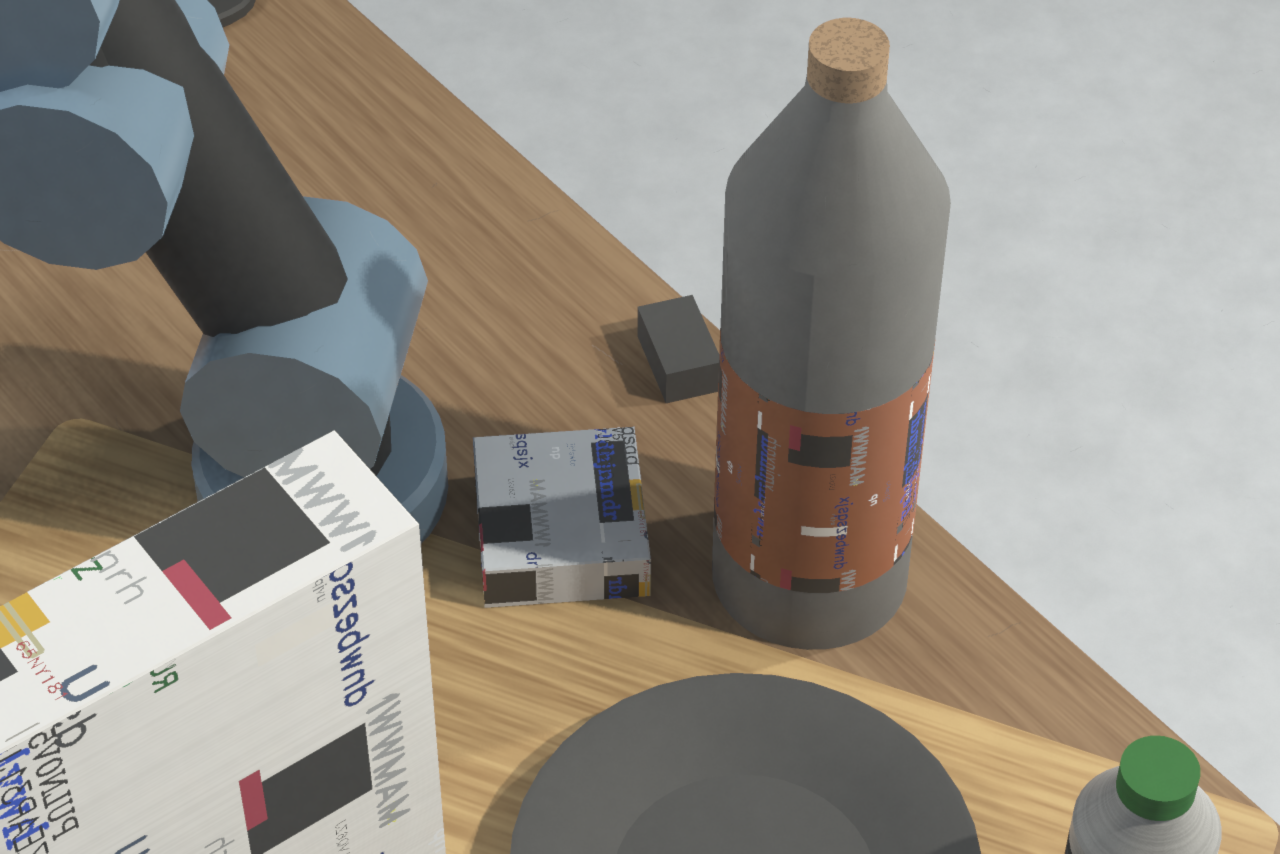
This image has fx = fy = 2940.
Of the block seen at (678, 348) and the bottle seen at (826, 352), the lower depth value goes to the bottle.
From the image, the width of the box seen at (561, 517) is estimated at seven centimetres.
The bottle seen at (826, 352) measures nine centimetres across.
